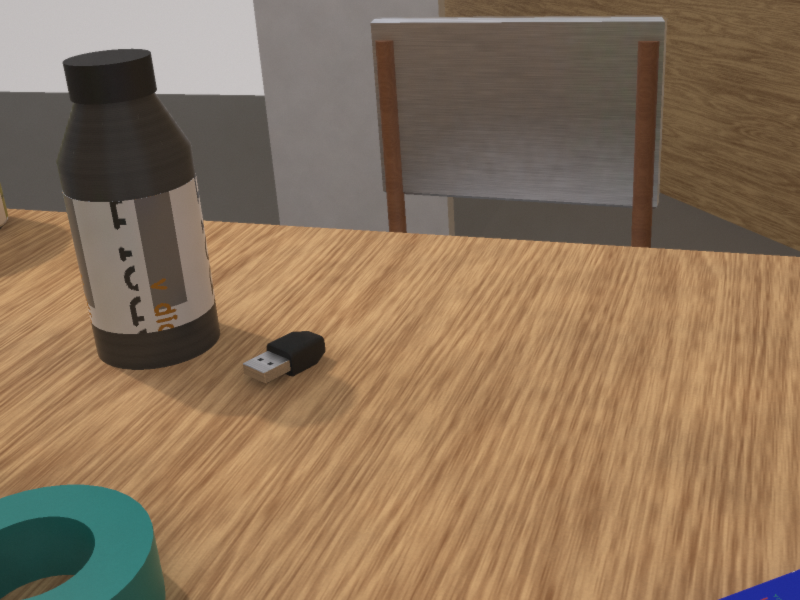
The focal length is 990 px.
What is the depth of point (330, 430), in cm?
32.1
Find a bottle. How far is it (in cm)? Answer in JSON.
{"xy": [135, 215], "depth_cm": 34.4}
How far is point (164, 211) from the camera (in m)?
0.35
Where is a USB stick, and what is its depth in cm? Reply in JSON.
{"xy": [286, 356], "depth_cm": 35.3}
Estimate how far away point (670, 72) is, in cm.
305.4
